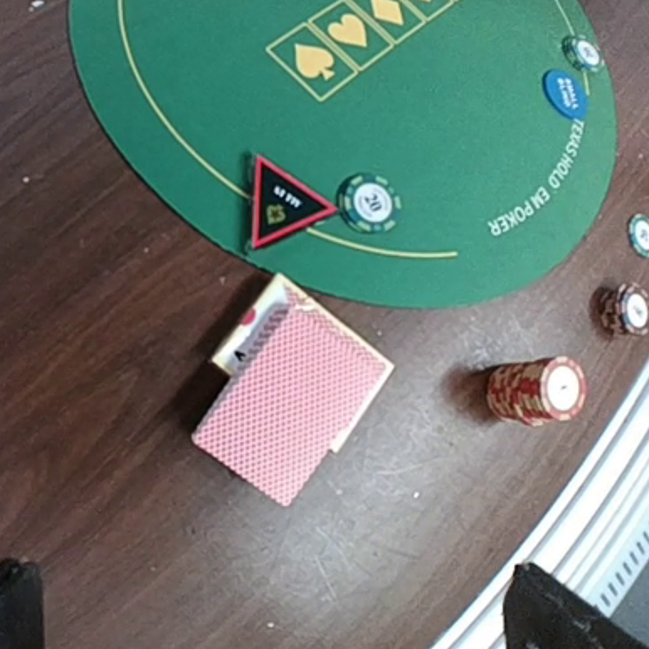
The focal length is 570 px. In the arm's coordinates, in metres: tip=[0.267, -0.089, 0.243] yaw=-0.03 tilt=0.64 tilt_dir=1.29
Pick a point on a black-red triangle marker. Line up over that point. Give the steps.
Black-red triangle marker: pixel (288, 207)
Going straight down, the gripper lands at: (195, 473)
Error right in the picture ~ 0.052 m
Error up in the picture ~ 0.162 m
Picture right, in the arm's axes = (cos(yaw), sin(yaw)) = (cos(-0.03), sin(-0.03)) = (1.000, -0.030)
Picture up, in the arm's axes = (-sin(yaw), cos(yaw)) = (0.030, 1.000)
Move = error right * picture right + error up * picture up = 0.052 * (1.000, -0.030) + 0.162 * (0.030, 1.000) = (0.057, 0.160) m
New position = tip + move = (0.267, -0.089) + (0.057, 0.160) = (0.324, 0.071) m
Distance to move = sqrt(0.057**2 + 0.160**2) = 0.170 m
Lined up to begin with (within 0.02 m)? 0.170 >= 0.02, so no
